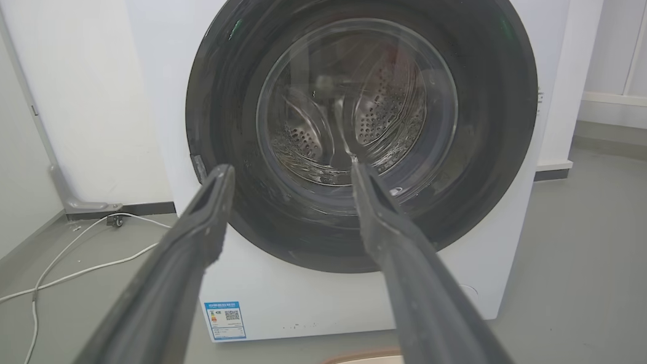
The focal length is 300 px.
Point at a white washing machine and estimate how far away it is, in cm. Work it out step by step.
Location: (329, 47)
Endpoints: (160, 141), (540, 141)
Span in pixels = 540 - 160 = 380 px
Real span ≈ 59.6 cm
Depth = focal length × real span / span in pixels = 300 × 59.6 / 380 = 47.1 cm
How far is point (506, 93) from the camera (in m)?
0.405
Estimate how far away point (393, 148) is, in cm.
53.0
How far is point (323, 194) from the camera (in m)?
0.537
